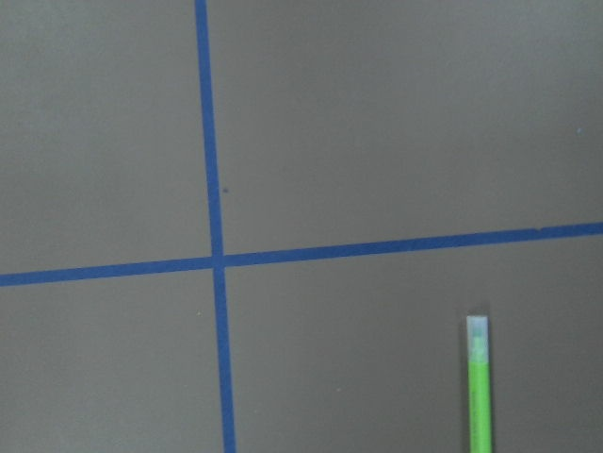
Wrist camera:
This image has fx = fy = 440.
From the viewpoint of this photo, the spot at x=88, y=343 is 14.6 in away.
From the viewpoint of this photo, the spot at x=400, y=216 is 14.5 in away.
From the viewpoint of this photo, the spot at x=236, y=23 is 14.9 in away.
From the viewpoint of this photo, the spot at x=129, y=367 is 14.6 in away.
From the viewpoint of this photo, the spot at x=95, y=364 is 14.6 in away.
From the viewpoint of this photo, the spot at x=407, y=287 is 14.5 in away.
